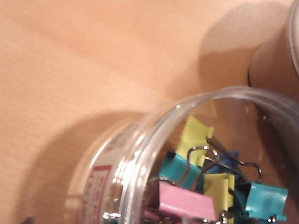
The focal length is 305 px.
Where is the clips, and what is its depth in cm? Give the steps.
Pixel: (204, 196)
Edges: (151, 192), (214, 216)
Size in the image = sqrt((214 - 151)^2 + (216 - 192)^2) = 67 px
Actual size: about 2.7 cm
Depth = focal length * actual size / size in the image = 305 * 2.7 / 67 = 12.3 cm
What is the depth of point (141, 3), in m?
0.178
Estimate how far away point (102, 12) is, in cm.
16.7
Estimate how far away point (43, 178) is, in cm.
13.8
